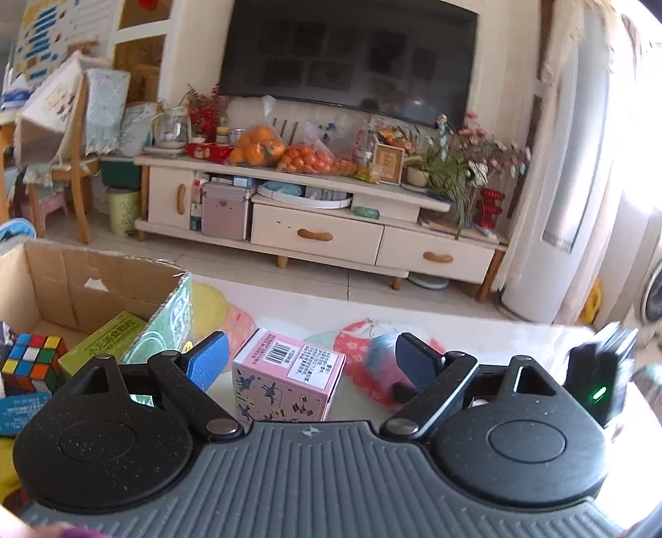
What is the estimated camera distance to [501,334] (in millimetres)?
411

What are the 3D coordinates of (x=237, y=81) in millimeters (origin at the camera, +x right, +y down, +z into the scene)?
(-337, -785, 1147)

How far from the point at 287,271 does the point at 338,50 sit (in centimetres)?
98.7

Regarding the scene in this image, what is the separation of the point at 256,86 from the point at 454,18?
101.0cm

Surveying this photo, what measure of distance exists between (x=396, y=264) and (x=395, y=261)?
0.049 feet

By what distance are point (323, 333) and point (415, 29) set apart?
4.616 ft

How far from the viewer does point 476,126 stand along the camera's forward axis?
1.280 m

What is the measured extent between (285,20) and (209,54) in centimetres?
37.4

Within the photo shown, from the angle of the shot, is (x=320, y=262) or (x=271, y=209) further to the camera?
(x=320, y=262)

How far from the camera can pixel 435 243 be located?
1243mm

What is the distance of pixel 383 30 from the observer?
3.482 feet

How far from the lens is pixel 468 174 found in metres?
1.264

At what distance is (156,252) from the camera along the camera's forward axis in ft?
4.052

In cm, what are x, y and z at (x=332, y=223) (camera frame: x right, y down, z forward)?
(6.5, -15.7, 118.8)

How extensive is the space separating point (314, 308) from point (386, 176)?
3.301 feet

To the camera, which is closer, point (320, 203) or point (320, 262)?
point (320, 203)

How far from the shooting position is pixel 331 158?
3.893ft

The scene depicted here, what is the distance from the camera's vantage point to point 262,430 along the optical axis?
61 mm

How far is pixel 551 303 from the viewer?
1.209m

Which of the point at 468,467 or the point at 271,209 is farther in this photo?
the point at 271,209

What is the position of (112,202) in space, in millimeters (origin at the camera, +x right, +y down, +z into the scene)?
(-909, -275, 1157)
